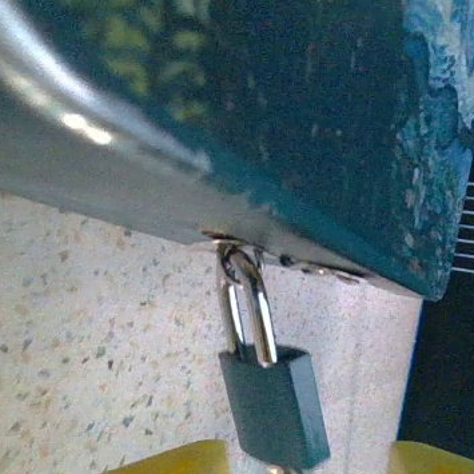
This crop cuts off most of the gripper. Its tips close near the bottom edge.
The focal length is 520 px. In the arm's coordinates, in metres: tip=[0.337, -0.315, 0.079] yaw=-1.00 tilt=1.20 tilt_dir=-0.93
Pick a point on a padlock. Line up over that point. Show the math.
Padlock: pixel (274, 405)
Spot straight below the gripper: (33, 386)
Gap right in the image ≈ 0.011 m
Gap up in the image ≈ 0.002 m
Image right, in the arm's axes = (cos(yaw), sin(yaw)) = (cos(-1.00), sin(-1.00)) = (0.540, -0.841)
Image up, in the arm's axes = (-sin(yaw), cos(yaw)) = (0.841, 0.540)
Move = gap right · image right + gap up · image up = 0.011 · (0.540, -0.841) + 0.002 · (0.841, 0.540) = (0.008, -0.008) m
Target = tip + move = (0.337, -0.315) + (0.008, -0.008) = (0.345, -0.323) m
Distance to move = √(0.008² + (-0.008)²) = 0.011 m
Lined up to begin with (within 0.02 m)? 0.011 < 0.02, so yes
